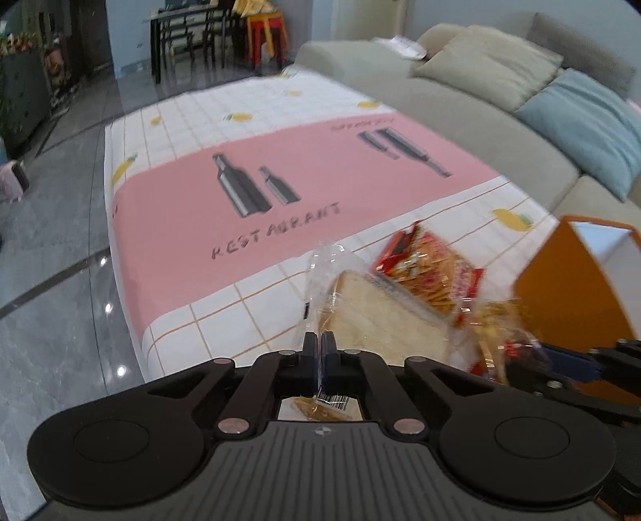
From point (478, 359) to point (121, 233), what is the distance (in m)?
0.44

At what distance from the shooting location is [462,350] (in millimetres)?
243

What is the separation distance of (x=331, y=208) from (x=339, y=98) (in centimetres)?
44.1

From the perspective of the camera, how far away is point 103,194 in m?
1.01

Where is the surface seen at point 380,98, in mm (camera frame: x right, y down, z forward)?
(152, -436, 675)

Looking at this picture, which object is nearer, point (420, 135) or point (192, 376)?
point (192, 376)

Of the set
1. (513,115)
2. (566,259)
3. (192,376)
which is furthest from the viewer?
(513,115)

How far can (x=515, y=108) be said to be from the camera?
692 millimetres

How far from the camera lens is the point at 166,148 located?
45.8cm

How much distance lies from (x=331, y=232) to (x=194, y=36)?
12.991 feet

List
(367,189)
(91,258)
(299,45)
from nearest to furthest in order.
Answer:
(367,189), (91,258), (299,45)

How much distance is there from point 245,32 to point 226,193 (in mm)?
2745

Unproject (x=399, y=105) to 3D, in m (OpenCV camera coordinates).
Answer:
(0.195, -0.408, 0.654)

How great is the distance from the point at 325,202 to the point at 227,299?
0.580 ft

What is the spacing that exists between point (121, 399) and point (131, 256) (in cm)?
30.1

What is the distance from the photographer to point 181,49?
9.658 ft

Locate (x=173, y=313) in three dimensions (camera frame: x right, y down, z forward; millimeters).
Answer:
(-140, 43, 255)

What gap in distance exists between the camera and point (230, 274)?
28.7 centimetres

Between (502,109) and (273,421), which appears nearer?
(273,421)

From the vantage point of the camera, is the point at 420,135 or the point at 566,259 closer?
the point at 566,259

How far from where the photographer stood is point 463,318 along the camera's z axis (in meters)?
0.25

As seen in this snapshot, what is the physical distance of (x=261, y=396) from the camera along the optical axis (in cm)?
7.3

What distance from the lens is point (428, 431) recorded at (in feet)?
0.19
